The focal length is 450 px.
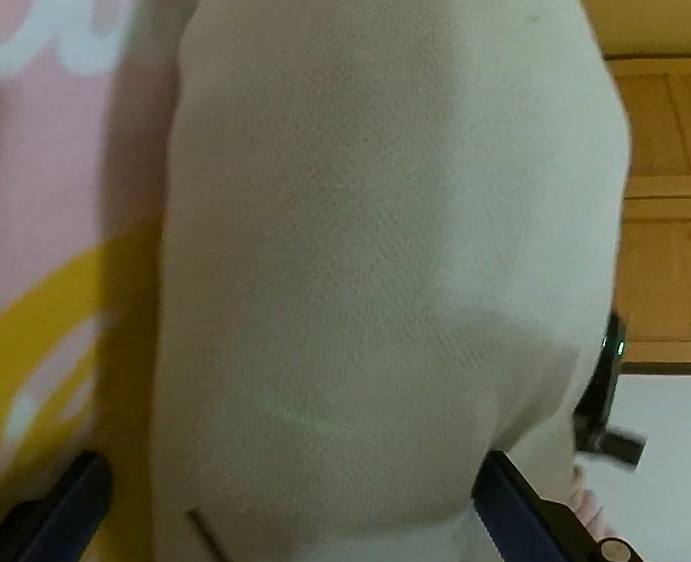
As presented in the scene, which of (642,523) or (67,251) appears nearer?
(67,251)

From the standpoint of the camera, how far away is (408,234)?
0.269 ft

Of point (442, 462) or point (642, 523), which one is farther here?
point (642, 523)

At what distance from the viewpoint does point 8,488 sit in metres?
0.065

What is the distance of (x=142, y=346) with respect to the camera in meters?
0.100

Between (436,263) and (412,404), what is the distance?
0.027 meters

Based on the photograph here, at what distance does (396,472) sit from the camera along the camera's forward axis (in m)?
0.086

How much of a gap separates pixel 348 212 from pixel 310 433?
40mm

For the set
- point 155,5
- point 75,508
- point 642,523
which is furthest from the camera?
point 642,523

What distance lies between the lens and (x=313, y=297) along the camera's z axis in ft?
0.260

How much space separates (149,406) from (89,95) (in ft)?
0.247

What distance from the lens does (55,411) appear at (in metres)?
0.077

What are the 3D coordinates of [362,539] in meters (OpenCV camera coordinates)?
(0.005, 0.054, 0.086)

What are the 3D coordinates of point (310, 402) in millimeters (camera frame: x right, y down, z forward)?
(-6, 22, 80)

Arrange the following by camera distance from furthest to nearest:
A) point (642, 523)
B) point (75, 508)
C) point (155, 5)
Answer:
point (642, 523) > point (155, 5) > point (75, 508)

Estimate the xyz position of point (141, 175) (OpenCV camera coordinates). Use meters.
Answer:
(-0.048, -0.026, 0.100)

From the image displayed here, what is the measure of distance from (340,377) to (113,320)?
0.053 metres

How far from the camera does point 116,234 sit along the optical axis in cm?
9.4

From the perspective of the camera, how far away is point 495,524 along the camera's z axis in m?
0.092

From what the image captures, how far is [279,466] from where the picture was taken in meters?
0.080

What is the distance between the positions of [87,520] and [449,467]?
79 millimetres

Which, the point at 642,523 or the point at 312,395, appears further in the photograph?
the point at 642,523

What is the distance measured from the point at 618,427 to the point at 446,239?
61.50 inches
